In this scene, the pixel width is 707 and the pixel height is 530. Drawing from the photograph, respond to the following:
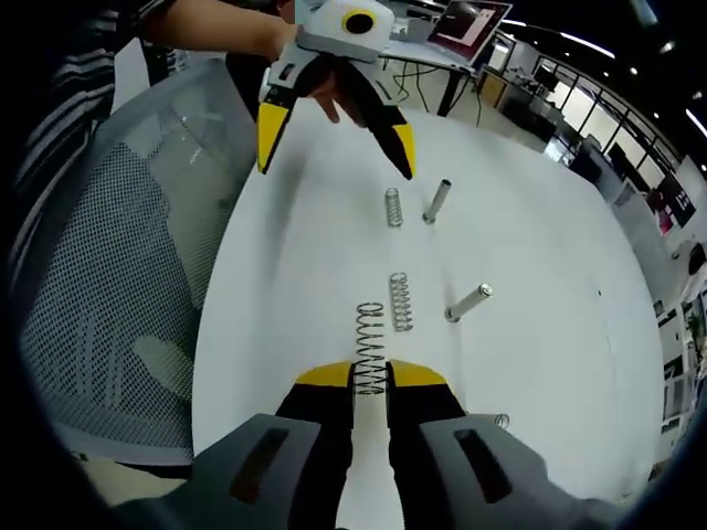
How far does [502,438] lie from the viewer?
0.042m

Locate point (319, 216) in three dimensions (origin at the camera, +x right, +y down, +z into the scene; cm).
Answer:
(-4.6, -4.9, 24.7)

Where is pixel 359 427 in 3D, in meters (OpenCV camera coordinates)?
(-0.003, 0.124, 0.144)

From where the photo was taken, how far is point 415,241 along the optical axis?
9.75 inches

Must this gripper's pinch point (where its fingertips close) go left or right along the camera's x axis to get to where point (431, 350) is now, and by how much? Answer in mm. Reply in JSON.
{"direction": "right", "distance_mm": 55}

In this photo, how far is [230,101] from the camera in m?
0.237

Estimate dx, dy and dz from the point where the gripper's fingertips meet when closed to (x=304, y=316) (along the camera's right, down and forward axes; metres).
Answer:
(-0.053, -0.017, 0.061)

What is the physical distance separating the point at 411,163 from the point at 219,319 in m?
0.207

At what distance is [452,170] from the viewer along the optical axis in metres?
0.344

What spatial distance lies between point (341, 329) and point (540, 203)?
17.51 inches

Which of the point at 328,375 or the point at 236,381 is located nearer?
the point at 328,375

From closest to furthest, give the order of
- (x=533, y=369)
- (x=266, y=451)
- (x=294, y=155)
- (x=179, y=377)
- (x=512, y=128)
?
(x=266, y=451) → (x=179, y=377) → (x=533, y=369) → (x=294, y=155) → (x=512, y=128)

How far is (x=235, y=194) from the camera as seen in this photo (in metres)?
0.273

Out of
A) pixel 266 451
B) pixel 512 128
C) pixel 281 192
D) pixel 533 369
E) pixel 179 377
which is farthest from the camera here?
pixel 512 128

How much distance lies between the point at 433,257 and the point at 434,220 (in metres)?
0.054

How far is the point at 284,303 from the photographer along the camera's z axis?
19.0 centimetres

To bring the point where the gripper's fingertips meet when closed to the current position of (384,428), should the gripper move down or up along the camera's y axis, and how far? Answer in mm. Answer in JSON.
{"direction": "down", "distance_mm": 65}

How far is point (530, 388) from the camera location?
6.70 inches

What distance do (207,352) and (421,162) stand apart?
37.1cm

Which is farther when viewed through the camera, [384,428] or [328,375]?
[384,428]

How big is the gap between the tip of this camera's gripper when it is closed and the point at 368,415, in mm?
60

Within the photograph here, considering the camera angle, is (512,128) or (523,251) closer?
(523,251)

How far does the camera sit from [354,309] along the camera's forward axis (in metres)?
0.196

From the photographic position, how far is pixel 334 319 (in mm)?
189

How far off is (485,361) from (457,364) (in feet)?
0.103

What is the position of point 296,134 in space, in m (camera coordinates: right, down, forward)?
(-0.112, -0.216, 0.342)

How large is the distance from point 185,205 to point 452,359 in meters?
0.312
